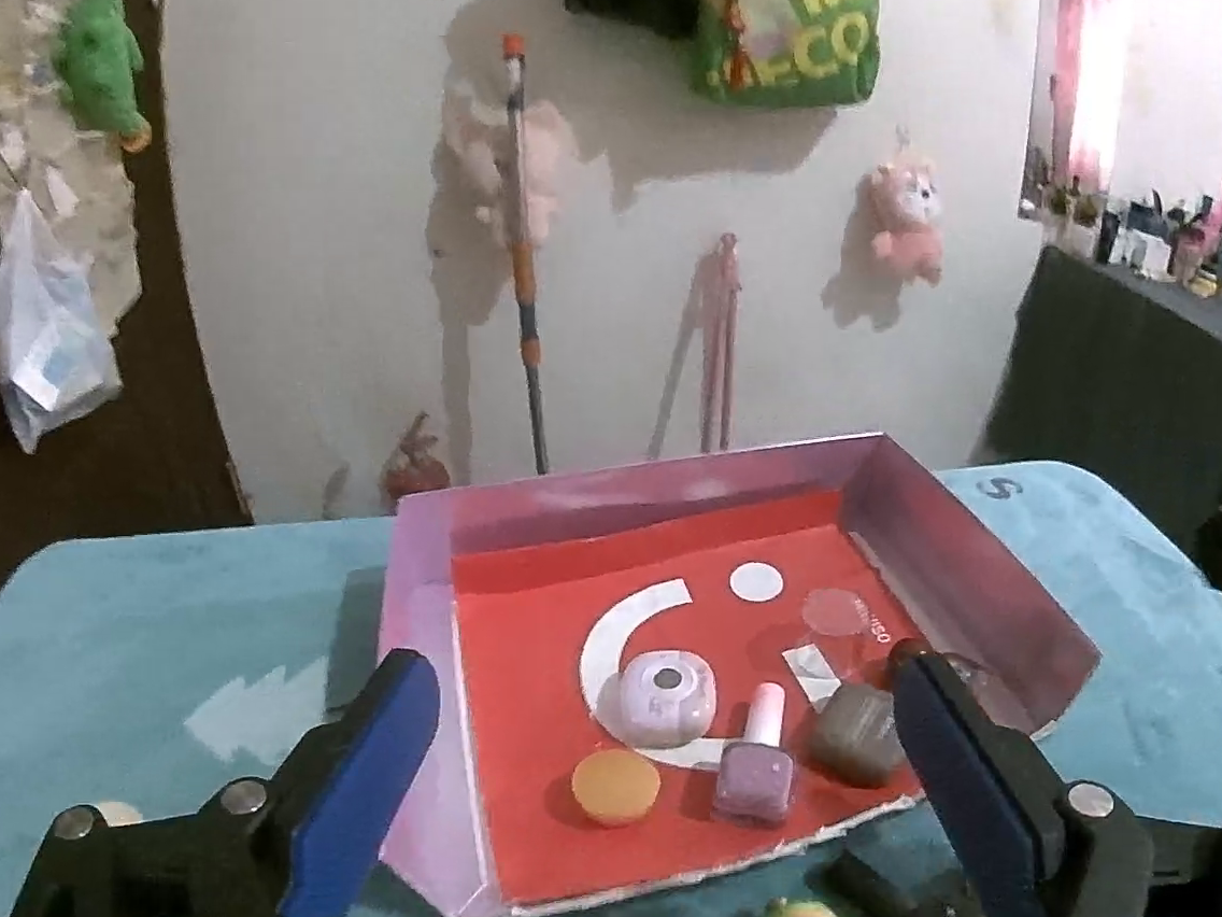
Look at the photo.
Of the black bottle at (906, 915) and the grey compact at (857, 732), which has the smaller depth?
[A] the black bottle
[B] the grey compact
A
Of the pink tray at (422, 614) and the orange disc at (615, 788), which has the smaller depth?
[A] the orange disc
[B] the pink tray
A
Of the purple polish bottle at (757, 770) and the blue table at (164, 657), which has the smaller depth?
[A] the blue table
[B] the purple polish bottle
B
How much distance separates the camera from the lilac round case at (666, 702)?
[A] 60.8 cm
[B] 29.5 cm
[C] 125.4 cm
B
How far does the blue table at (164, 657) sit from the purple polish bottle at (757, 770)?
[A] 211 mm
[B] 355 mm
B
